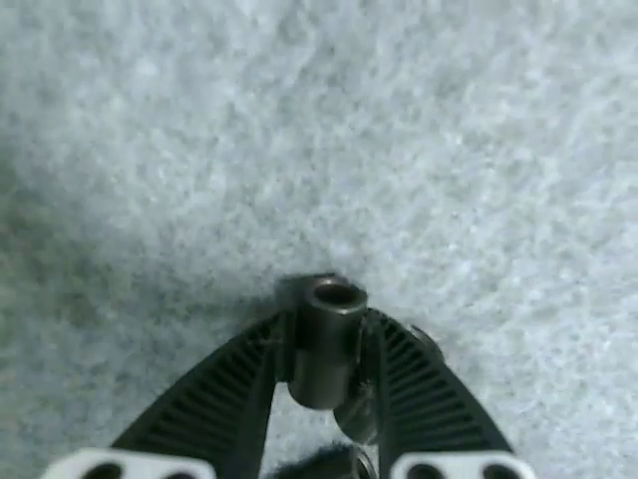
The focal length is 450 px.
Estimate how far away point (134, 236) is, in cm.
11.8
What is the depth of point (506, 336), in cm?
13.3
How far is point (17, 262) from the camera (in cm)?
12.1
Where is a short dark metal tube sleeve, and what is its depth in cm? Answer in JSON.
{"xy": [333, 306], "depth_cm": 10.8}
